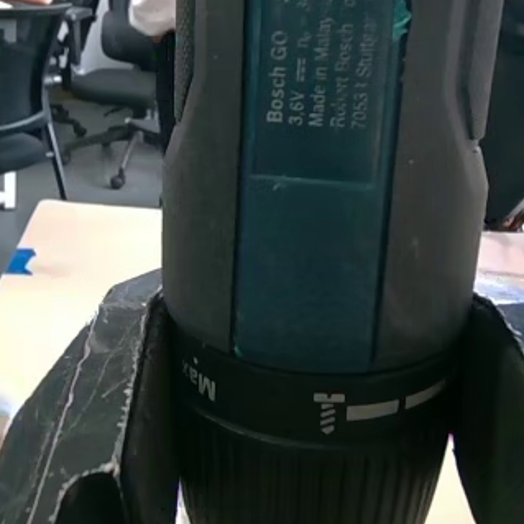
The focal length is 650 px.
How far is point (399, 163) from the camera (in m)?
0.063
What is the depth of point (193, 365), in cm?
7.3
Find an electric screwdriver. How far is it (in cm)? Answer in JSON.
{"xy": [324, 186], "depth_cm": 6.4}
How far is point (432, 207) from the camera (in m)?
0.066
